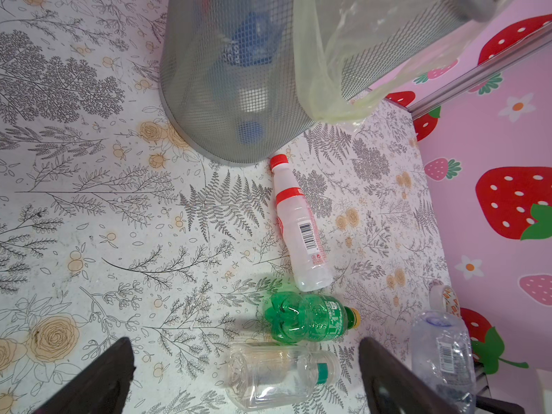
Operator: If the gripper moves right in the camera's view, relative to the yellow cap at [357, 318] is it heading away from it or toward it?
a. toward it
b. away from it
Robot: a
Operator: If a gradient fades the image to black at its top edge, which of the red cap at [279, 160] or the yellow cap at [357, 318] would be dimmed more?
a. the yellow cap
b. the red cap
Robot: b
